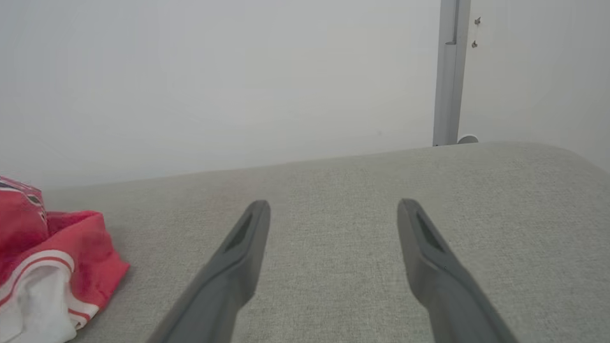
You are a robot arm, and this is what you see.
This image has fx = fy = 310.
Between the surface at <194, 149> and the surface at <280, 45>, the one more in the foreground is the surface at <280, 45>.
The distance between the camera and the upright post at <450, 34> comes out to 50.8 centimeters.
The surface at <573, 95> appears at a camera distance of 55.8 centimeters.
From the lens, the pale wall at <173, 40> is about 51.0 centimeters away.
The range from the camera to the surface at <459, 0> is 48.0 centimeters.
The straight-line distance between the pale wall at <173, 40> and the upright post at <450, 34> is 46.2 centimeters.
